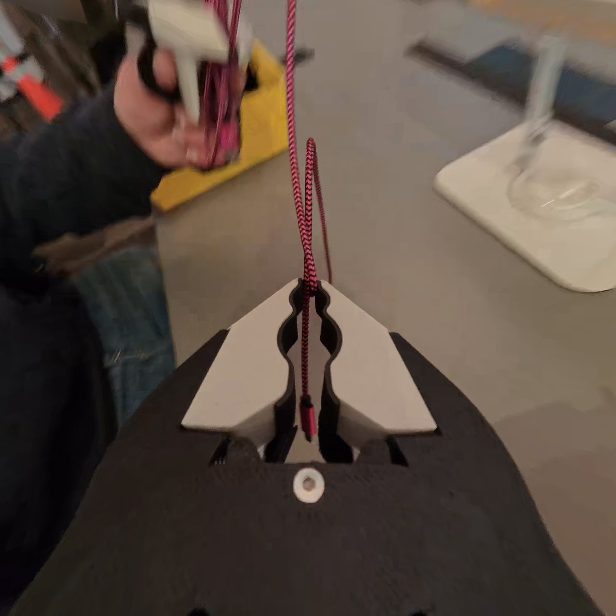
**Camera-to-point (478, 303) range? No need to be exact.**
Looks like 0.27 m.

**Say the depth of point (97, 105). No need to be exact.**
Maybe 0.25 m.

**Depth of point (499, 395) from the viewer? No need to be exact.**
It's 0.23 m away.

